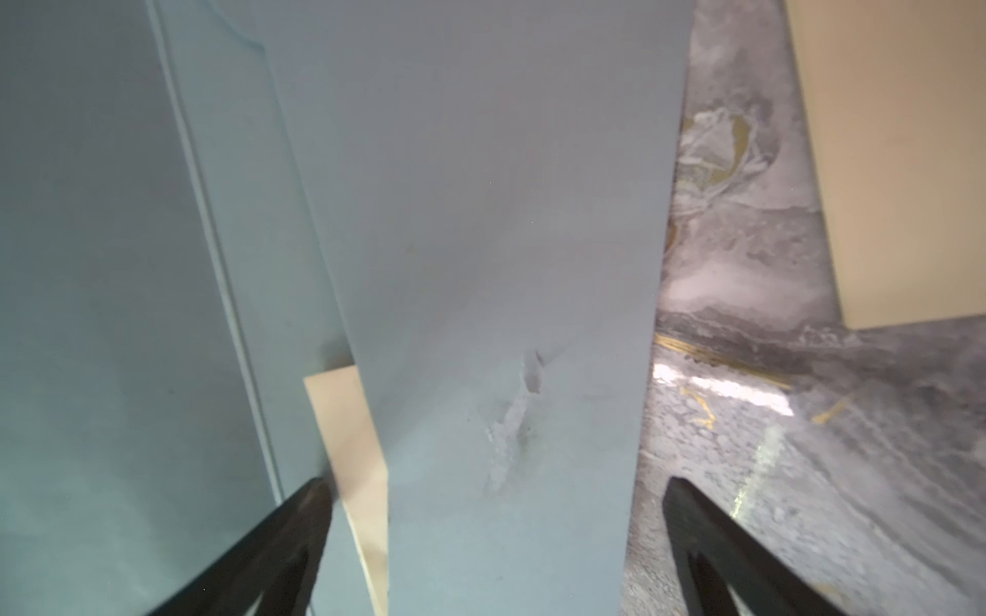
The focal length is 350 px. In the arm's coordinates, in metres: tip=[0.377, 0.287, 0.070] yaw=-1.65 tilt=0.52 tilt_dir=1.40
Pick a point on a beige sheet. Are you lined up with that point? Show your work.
Beige sheet: pixel (891, 58)
Where the gripper would land: (545, 415)
Gap right in the picture: about 0.061 m
Gap up in the picture: about 0.098 m
Picture right, in the arm's axes = (cos(yaw), sin(yaw)) = (cos(-1.65), sin(-1.65)) = (-0.079, -0.997)
Picture up, in the arm's axes = (-sin(yaw), cos(yaw)) = (0.997, -0.079)
Move = gap right * picture right + gap up * picture up = 0.061 * (-0.079, -0.997) + 0.098 * (0.997, -0.079) = (0.093, -0.069) m
New position = tip + move = (0.377, 0.287) + (0.093, -0.069) = (0.470, 0.218) m
Distance to move = sqrt(0.093^2 + (-0.069)^2) = 0.116 m
Lined up (within 0.02 m)? 0.116 >= 0.02, so no
